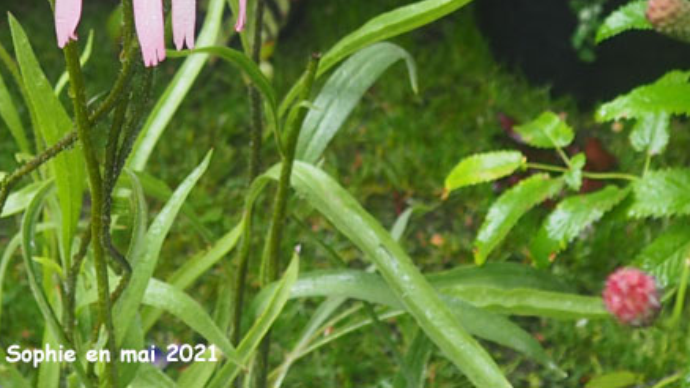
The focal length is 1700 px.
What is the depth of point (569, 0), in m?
0.958
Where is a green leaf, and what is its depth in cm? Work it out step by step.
Pixel: (52, 133)
Edges: (11, 13), (68, 253)
Size in pixels = sqrt((68 - 11)^2 + (253 - 13)^2) = 247 px
Real size ≈ 7.7 cm
Distance from the camera = focal length * real size / size in pixels = 1700 * 7.7 / 247 = 53.0 cm
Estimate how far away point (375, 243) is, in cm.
53.9
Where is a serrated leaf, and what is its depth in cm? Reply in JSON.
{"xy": [668, 100], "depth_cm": 62.9}
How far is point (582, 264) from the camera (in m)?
0.826
